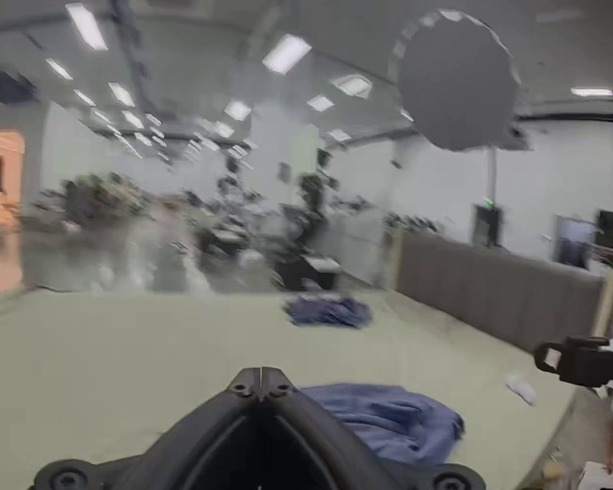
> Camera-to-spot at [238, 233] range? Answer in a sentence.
That's 452.1 cm.
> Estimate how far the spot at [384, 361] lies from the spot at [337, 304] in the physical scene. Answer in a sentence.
That's roughly 37.3 cm.
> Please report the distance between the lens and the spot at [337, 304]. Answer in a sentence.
The spot at [337, 304] sits about 110.6 cm away.
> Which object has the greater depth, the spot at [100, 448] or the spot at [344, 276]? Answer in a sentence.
It's the spot at [344, 276].
